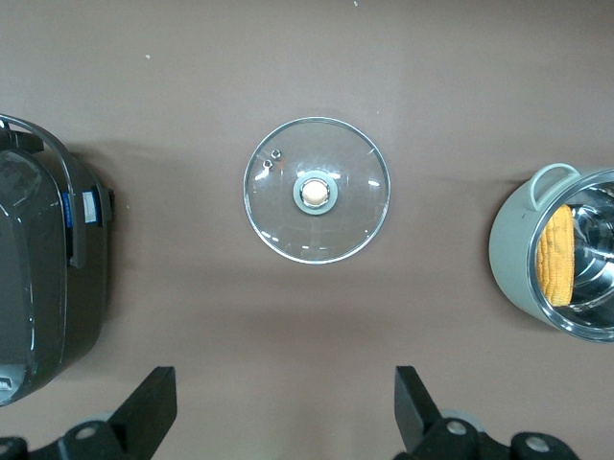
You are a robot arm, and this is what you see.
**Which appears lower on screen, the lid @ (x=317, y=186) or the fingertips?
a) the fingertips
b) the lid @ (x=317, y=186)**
a) the fingertips

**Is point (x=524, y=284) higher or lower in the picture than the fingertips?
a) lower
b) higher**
b) higher

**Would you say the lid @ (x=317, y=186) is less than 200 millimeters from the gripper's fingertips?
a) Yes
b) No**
b) No

